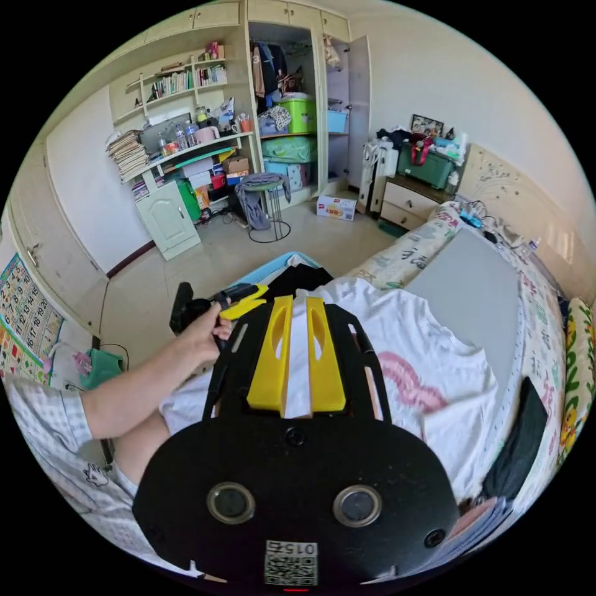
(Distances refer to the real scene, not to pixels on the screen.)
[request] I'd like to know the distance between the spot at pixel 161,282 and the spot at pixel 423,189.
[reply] ~4.07 m
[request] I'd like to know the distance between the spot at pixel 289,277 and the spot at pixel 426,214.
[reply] ~2.10 m
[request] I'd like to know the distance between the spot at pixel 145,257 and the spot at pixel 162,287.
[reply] ~1.38 m
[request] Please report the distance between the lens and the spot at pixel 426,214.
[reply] ~1.82 m
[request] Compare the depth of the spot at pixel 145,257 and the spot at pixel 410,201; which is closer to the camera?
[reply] the spot at pixel 410,201
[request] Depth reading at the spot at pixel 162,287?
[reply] ~2.10 m
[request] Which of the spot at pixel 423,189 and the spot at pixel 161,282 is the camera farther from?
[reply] the spot at pixel 161,282
